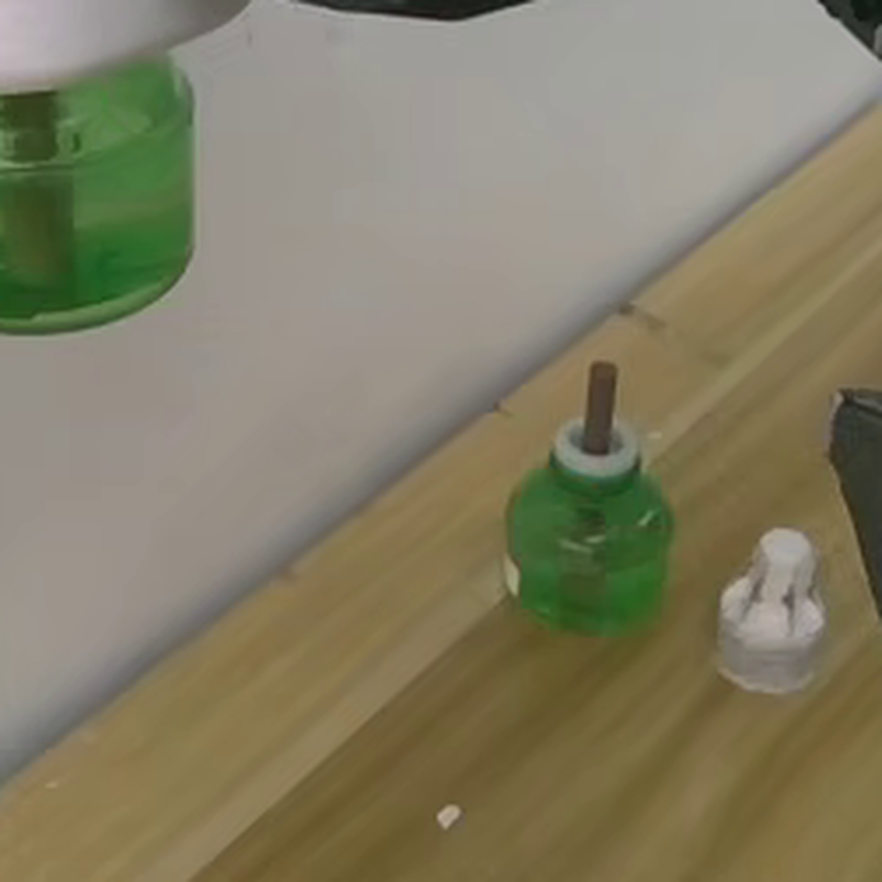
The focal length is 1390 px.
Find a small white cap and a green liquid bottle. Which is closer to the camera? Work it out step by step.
Small white cap: pixel (771, 610), depth ≈ 33.7 cm
Green liquid bottle: pixel (33, 208), depth ≈ 17.1 cm
Compare the depths: 17.1 < 33.7
Closer to the camera: green liquid bottle
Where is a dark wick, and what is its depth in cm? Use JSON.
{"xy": [600, 372], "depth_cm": 34.1}
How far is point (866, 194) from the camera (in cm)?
52.6
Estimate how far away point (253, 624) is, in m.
0.380
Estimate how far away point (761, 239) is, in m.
0.509
